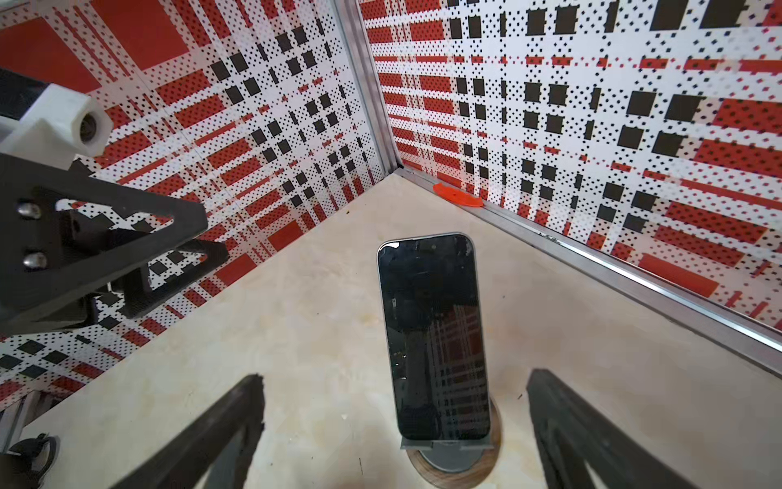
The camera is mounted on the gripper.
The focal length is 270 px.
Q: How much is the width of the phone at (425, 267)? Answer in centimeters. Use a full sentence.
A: The phone at (425, 267) is roughly 6.9 cm across.
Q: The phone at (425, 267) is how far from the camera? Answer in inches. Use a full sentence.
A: The phone at (425, 267) appears at a camera distance of 7.8 in.
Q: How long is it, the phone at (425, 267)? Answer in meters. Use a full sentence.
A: The span of the phone at (425, 267) along its longest direction is 0.146 m.
